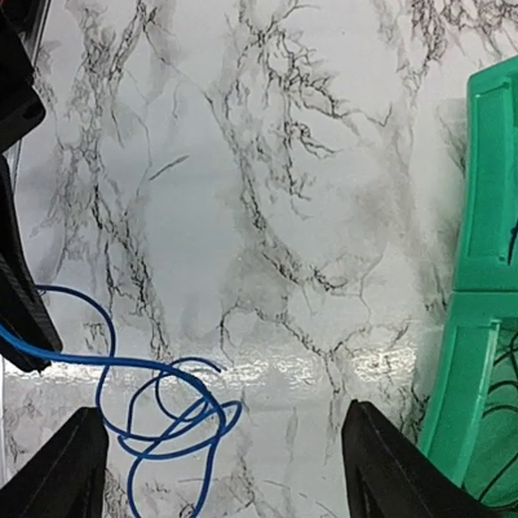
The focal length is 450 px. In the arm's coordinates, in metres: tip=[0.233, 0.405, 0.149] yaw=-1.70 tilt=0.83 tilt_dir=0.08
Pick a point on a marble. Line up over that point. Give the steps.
Marble: at (242, 168)
Spot straight below the gripper: (282, 390)
Error right in the picture ≈ -0.018 m
Error up in the picture ≈ 0.127 m
Picture right, in the arm's axes = (cos(yaw), sin(yaw)) = (cos(-1.70), sin(-1.70)) = (-0.129, -0.992)
Picture up, in the arm's axes = (-sin(yaw), cos(yaw)) = (0.992, -0.129)
Move = error right * picture right + error up * picture up = -0.018 * (-0.129, -0.992) + 0.127 * (0.992, -0.129) = (0.128, 0.001) m
New position = tip + move = (0.233, 0.405) + (0.128, 0.001) = (0.361, 0.406) m
Length of the move = sqrt(0.128^2 + 0.001^2) = 0.128 m
Lined up before moving (within 0.02 m)? 0.128 >= 0.02, so no
